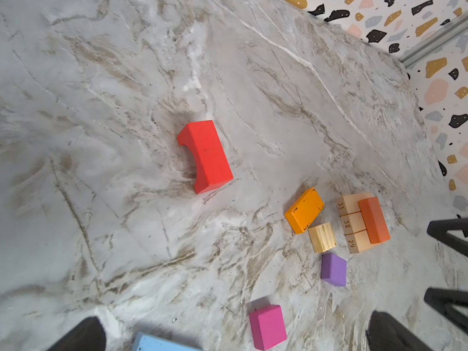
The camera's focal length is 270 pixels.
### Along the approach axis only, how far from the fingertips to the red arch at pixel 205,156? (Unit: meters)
0.177 m.

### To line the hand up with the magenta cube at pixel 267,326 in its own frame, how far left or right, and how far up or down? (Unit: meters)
0.029 m right; 0.145 m down.

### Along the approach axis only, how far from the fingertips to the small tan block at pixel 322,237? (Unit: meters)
0.206 m.

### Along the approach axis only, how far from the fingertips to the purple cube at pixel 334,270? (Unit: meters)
0.184 m.

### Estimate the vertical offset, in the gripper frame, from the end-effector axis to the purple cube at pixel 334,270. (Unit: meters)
0.153 m down.

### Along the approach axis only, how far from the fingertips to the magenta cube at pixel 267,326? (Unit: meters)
0.109 m.

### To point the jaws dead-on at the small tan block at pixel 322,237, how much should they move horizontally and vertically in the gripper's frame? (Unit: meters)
0.106 m right; 0.124 m down.

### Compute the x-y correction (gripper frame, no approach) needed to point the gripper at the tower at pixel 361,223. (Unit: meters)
0.178 m right; 0.140 m down.

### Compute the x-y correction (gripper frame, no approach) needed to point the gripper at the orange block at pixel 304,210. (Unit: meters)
0.083 m right; 0.094 m down.

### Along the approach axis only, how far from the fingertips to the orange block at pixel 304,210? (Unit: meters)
0.217 m.

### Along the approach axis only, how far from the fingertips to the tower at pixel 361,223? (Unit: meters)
0.255 m.

